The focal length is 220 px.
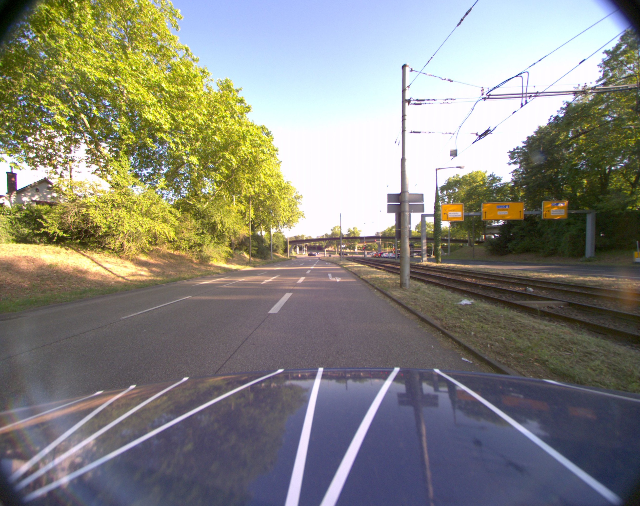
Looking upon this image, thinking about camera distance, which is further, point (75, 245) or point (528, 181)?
point (528, 181)

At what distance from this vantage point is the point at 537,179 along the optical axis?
32013 millimetres

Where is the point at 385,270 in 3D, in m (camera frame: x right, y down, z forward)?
(5.27, 1.26, 18.39)

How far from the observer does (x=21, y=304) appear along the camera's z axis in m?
7.64

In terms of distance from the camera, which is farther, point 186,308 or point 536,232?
point 536,232

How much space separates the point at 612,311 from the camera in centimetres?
599

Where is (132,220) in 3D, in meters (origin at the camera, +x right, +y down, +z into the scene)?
(-11.84, -2.20, 14.13)

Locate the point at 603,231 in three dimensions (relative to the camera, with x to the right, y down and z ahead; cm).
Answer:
(3324, -287, 2650)

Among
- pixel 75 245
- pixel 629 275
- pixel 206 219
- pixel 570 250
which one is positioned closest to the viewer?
pixel 629 275

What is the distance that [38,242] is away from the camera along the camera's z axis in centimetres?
1606

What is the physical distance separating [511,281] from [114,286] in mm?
20600

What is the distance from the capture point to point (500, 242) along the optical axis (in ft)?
133

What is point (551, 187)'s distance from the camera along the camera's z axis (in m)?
31.3

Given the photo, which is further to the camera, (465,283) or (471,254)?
(471,254)

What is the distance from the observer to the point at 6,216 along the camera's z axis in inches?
570

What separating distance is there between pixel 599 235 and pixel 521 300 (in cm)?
3371

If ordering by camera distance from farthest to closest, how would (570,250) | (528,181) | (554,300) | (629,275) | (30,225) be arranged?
(528,181)
(570,250)
(30,225)
(629,275)
(554,300)

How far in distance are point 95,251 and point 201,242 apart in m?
8.65

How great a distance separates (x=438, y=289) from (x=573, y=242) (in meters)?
33.0

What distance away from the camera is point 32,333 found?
528cm

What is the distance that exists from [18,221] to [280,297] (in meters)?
20.1

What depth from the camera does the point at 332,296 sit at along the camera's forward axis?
28.2 feet

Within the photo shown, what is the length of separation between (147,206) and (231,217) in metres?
11.8
